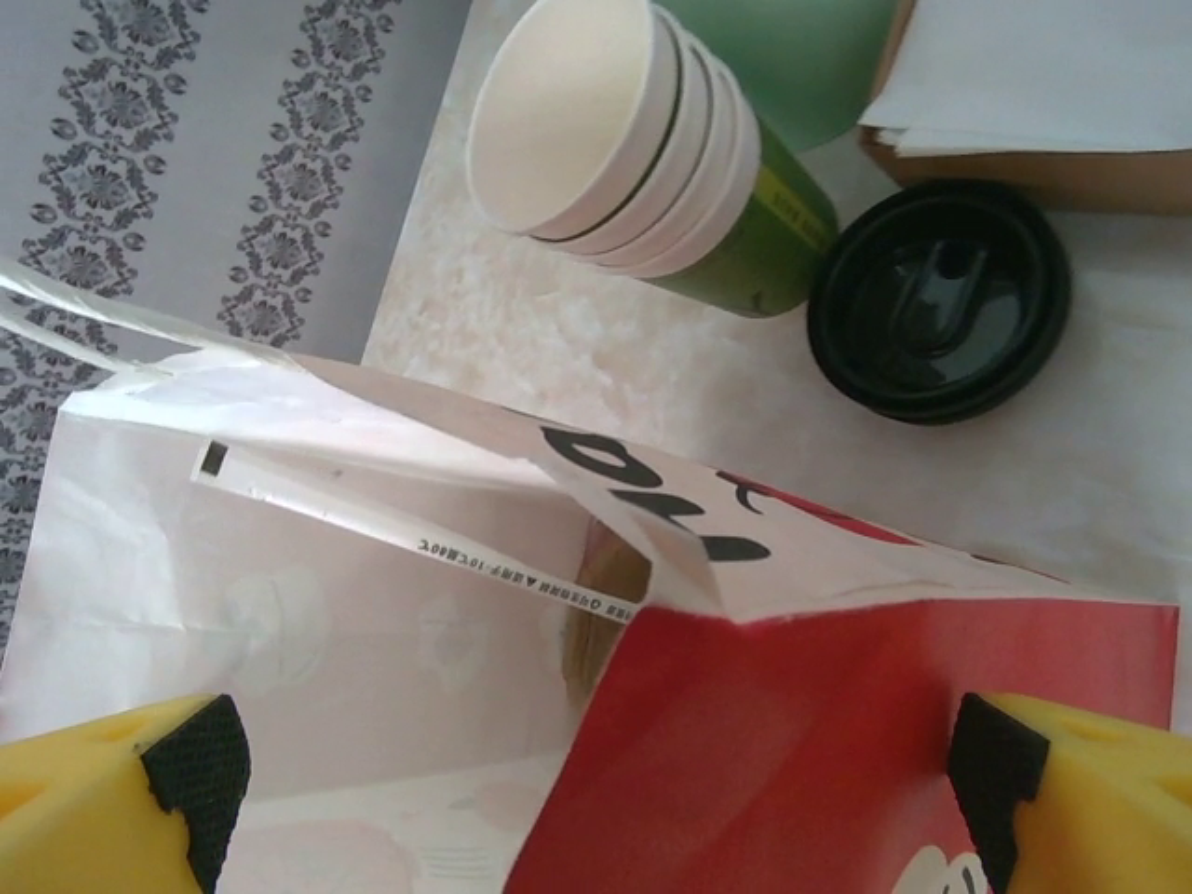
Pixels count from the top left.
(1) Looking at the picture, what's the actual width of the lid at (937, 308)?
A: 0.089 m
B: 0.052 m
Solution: A
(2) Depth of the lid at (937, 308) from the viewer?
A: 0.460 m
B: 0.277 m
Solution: B
